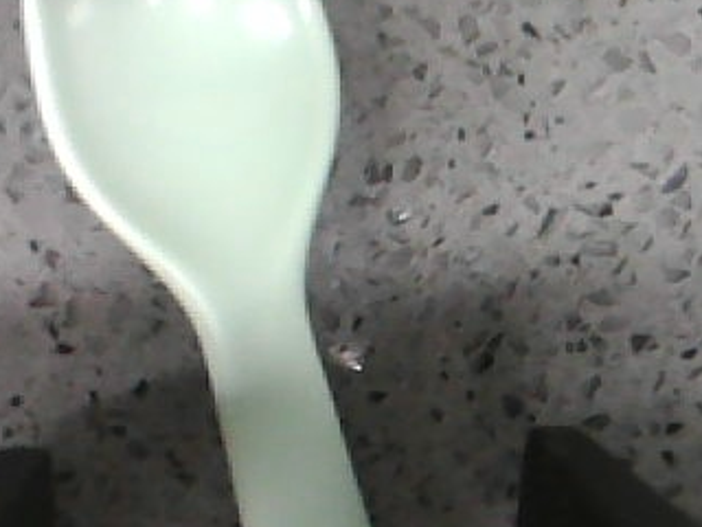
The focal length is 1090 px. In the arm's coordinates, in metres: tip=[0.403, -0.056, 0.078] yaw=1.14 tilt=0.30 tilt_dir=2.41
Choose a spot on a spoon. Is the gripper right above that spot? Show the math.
Spoon: at (180, 49)
Where the gripper would land: (279, 510)
Error right in the picture ≈ -0.011 m
Error up in the picture ≈ 0.051 m
Picture right, in the arm's axes = (cos(yaw), sin(yaw)) = (cos(1.14), sin(1.14)) = (0.418, 0.909)
Picture up, in the arm's axes = (-sin(yaw), cos(yaw)) = (-0.909, 0.418)
Move = error right * picture right + error up * picture up = -0.011 * (0.418, 0.909) + 0.051 * (-0.909, 0.418) = (-0.051, 0.011) m
Target = tip + move = (0.403, -0.056) + (-0.051, 0.011) = (0.352, -0.045) m
Distance to move = sqrt((-0.051)^2 + 0.011^2) = 0.052 m
Lined up (within 0.02 m)? 0.052 >= 0.02, so no
